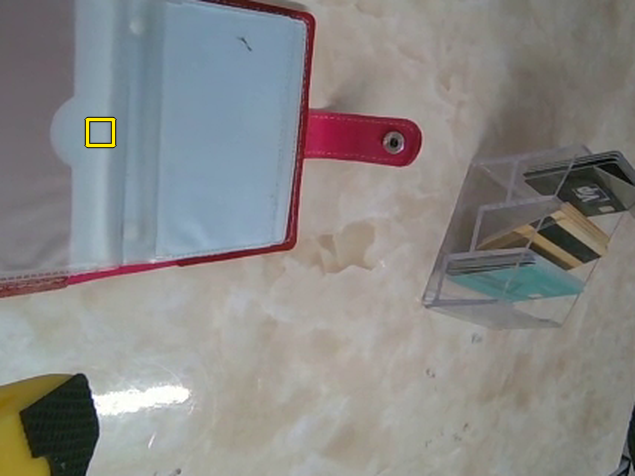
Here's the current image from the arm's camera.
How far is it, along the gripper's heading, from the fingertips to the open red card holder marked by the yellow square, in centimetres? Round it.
About 11 cm
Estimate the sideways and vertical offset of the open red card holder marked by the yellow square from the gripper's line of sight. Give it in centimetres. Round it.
Left by 9 cm / up by 1 cm
